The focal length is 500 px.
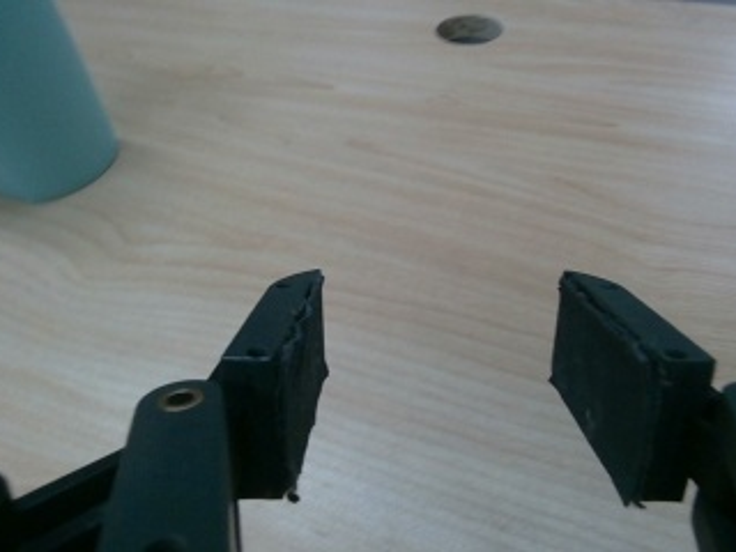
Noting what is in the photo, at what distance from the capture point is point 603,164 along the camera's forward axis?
253 mm

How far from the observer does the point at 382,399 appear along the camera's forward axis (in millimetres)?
182

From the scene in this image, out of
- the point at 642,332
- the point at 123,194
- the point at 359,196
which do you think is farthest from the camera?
the point at 123,194

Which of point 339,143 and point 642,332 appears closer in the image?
point 642,332

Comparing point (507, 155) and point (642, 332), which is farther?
point (507, 155)

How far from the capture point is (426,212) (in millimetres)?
242

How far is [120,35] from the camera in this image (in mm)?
414

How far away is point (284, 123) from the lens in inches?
12.08

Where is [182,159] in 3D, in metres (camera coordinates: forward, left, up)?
(0.292, 0.105, 0.067)

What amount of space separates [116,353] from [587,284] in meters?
0.188

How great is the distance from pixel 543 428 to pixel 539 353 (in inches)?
1.19

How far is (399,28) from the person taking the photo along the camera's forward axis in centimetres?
37.9

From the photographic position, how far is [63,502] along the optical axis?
2.50 inches

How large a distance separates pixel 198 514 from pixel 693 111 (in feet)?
1.069

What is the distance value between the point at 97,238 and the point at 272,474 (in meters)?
0.221

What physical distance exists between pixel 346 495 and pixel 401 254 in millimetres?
106

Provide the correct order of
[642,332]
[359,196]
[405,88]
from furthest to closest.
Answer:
[405,88], [359,196], [642,332]

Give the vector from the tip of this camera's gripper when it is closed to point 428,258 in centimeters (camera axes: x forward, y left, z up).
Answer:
(11.2, -1.2, 1.4)

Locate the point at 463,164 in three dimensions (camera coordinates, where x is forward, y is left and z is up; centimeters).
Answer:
(26.4, -5.1, 5.9)

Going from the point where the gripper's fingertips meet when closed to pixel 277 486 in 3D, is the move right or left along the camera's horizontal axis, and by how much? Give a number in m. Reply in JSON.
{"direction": "left", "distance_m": 0.029}

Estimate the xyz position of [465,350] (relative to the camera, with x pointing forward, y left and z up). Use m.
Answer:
(0.191, -0.038, -0.029)

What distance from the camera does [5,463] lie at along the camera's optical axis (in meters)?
0.183

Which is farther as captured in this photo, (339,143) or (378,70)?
(378,70)

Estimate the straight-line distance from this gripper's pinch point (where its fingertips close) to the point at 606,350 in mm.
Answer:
40

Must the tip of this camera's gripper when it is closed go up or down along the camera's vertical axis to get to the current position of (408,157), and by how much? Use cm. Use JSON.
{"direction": "up", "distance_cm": 7.1}

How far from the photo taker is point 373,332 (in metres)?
0.201

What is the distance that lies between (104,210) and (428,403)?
0.656 feet
